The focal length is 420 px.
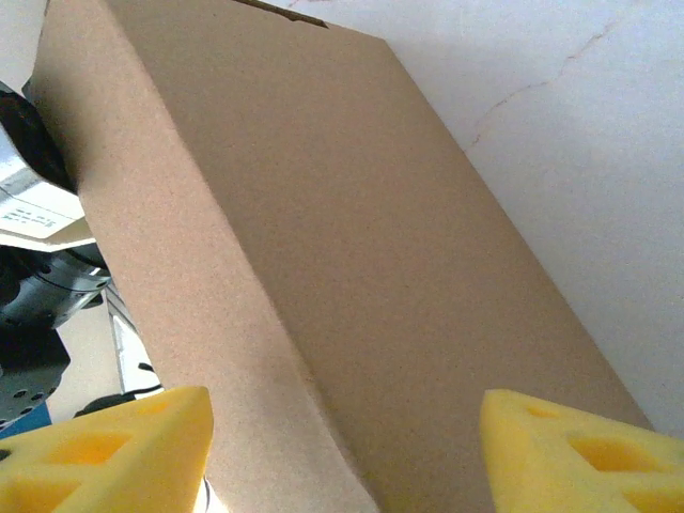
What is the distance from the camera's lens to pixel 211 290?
110 mm

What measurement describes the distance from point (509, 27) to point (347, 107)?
0.087 metres

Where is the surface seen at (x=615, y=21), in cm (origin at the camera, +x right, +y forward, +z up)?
(10.6, 16.1, 9.1)

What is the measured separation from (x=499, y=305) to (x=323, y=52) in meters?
0.127

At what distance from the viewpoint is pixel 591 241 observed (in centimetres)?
18.6

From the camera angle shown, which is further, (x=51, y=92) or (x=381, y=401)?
(x=51, y=92)

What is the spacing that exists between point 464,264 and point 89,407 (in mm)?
485

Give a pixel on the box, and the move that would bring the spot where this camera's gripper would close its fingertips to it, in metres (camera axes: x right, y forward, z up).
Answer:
(353, 246), offset (0.003, 0.032, 0.037)

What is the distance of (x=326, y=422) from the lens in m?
0.093

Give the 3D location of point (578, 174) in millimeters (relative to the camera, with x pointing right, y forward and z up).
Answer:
(105, 183, 36)

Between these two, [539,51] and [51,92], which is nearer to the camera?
[51,92]

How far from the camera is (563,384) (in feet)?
0.519

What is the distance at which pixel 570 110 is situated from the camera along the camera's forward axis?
0.179m

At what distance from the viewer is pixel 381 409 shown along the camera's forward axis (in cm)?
10.1

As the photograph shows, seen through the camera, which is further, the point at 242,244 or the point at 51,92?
the point at 51,92

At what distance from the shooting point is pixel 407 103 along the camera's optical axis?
205mm

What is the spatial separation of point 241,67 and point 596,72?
5.55 inches

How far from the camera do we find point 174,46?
0.405 feet
